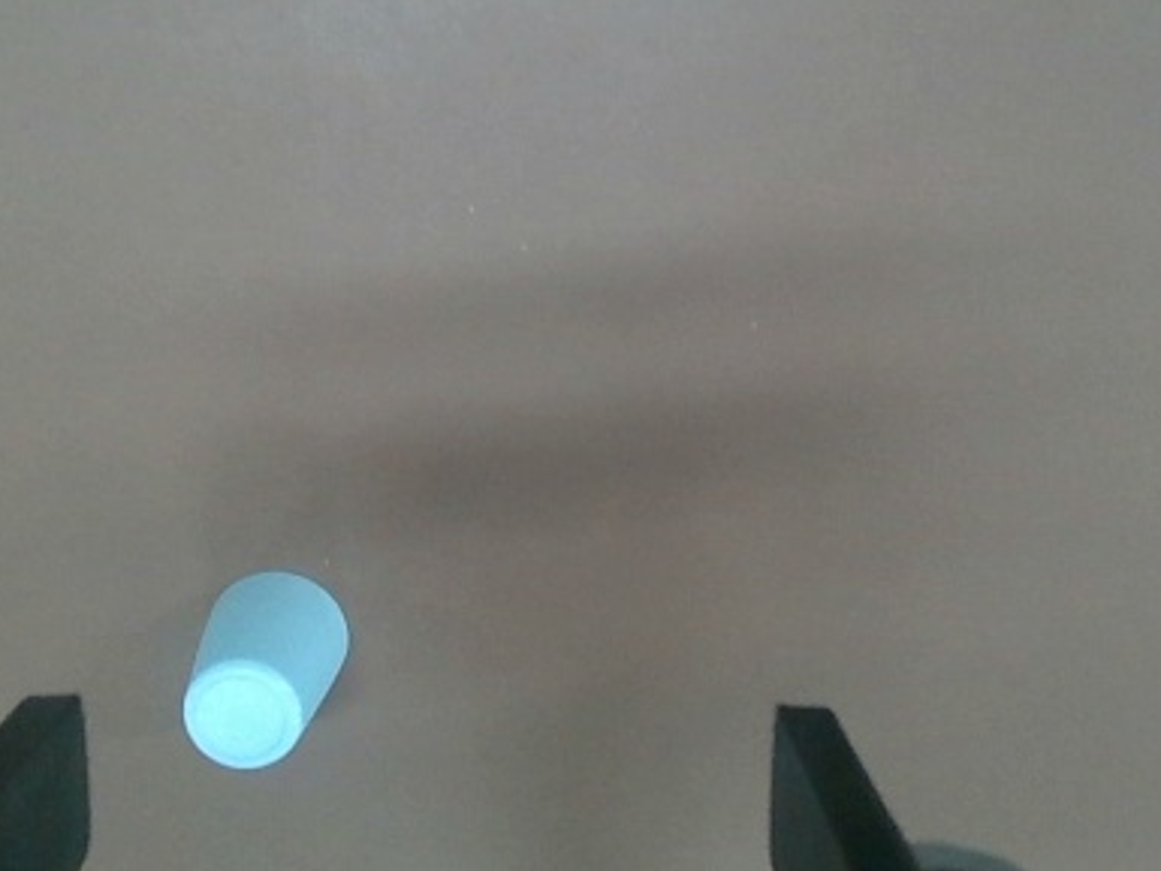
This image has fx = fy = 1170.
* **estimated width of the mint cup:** 6.5cm.
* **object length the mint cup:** 10.1cm.
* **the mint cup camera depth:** 55.6cm.
